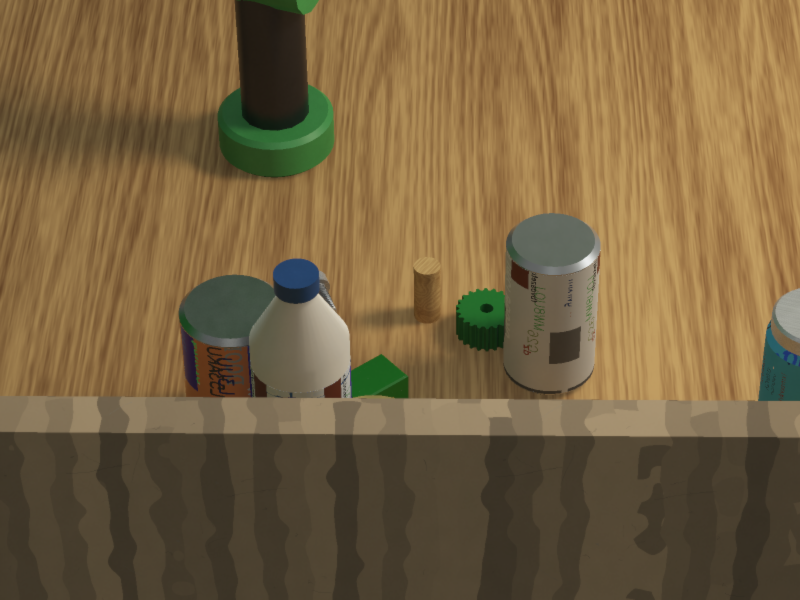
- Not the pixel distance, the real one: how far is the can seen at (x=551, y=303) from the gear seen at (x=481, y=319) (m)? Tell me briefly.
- Just about 0.10 m.
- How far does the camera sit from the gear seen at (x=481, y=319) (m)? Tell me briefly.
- Close to 1.84 m.
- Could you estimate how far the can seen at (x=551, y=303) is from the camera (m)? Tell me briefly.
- Around 1.75 m.
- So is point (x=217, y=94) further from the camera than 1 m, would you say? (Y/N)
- Y
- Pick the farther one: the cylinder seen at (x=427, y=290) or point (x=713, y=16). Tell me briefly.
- That's point (x=713, y=16).
